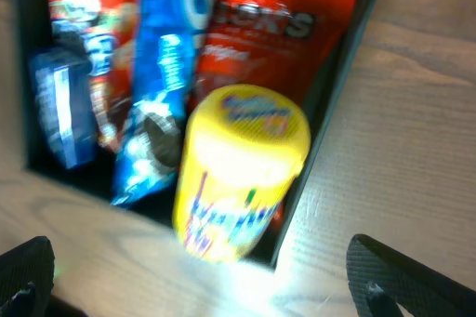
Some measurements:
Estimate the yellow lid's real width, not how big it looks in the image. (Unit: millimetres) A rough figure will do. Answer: It's about 53 mm across.
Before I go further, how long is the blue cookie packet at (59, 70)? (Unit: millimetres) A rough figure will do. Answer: 83 mm, roughly.
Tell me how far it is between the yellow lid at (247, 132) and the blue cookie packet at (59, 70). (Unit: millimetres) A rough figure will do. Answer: Just about 125 mm.
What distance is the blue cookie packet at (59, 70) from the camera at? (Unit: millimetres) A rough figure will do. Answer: About 183 mm.
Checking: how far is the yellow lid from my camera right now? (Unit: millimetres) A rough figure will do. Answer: It's 126 mm away.
